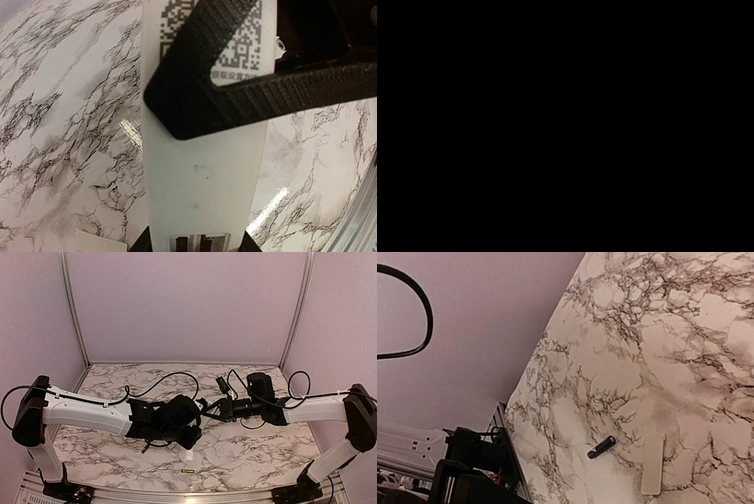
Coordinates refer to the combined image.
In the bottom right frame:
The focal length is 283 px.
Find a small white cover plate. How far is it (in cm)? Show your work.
Position in the image: (651, 464)
Edge pixels: (650, 495), (654, 440)
Span in the image = sqrt((654 - 650)^2 + (495 - 440)^2) = 55 px
True span: about 5.6 cm
Distance = focal length * true span / span in the image = 283 * 5.6 / 55 = 28.8 cm
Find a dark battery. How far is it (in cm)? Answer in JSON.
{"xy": [602, 448], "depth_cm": 34.1}
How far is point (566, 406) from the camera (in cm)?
45.7
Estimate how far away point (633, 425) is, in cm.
31.6
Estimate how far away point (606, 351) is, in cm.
40.7
